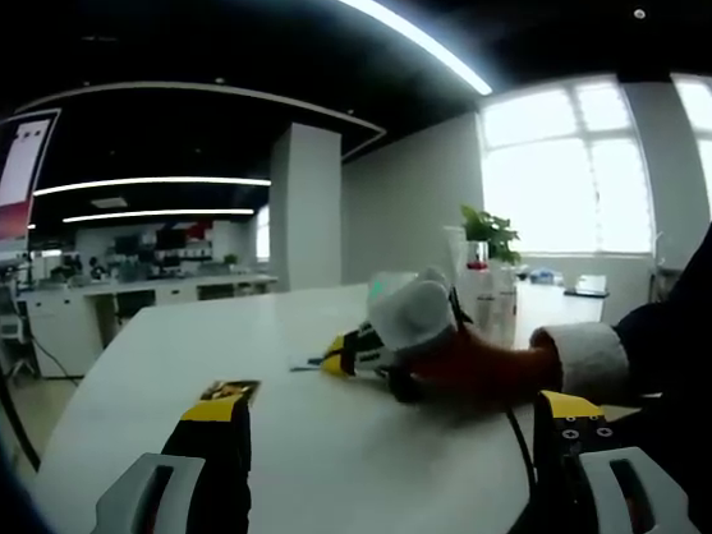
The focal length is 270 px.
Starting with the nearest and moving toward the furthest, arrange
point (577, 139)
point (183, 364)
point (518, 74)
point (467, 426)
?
point (467, 426)
point (183, 364)
point (577, 139)
point (518, 74)

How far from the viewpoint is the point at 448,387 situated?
0.27m

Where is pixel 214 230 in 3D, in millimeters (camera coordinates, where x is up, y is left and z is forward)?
(740, 2878, 4922)

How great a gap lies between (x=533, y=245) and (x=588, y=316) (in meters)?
2.10

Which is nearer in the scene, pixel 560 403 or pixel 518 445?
pixel 560 403

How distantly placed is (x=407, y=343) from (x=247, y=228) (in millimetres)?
5646

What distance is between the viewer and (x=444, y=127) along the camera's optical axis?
9.304ft

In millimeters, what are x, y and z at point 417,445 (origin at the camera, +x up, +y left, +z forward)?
(-139, -44, 175)

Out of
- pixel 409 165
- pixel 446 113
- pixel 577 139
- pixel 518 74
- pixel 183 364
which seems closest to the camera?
pixel 183 364

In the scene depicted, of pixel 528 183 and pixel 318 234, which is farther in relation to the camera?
pixel 318 234

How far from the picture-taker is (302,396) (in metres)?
0.27

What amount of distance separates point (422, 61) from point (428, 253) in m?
2.19

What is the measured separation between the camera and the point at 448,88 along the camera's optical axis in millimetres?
2560

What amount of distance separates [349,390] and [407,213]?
3213 millimetres

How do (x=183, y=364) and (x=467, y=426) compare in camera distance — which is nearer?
(x=467, y=426)

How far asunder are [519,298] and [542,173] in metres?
2.03

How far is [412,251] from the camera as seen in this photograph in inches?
129.20

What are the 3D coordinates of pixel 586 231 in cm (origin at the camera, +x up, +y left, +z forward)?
(33.7, -201.0, 174.8)

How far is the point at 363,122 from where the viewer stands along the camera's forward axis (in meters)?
3.07

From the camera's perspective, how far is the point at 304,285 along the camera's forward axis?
9.983 ft

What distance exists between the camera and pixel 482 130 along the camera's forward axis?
98.24 inches

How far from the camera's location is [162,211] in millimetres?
4485

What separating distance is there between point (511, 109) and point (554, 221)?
1.31 m
